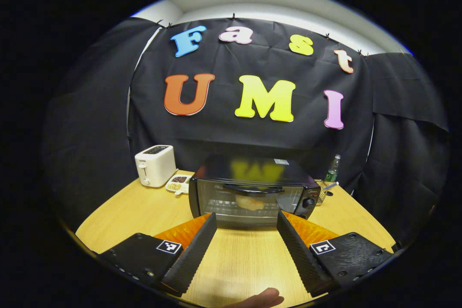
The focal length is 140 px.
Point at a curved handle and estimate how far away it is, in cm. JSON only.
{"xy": [235, 187], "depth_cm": 28.1}
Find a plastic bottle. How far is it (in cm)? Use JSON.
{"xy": [332, 170], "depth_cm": 57.6}
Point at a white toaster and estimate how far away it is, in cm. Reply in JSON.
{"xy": [154, 159], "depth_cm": 43.3}
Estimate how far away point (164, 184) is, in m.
0.508
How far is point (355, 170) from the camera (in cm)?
79.1
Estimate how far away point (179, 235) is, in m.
0.085
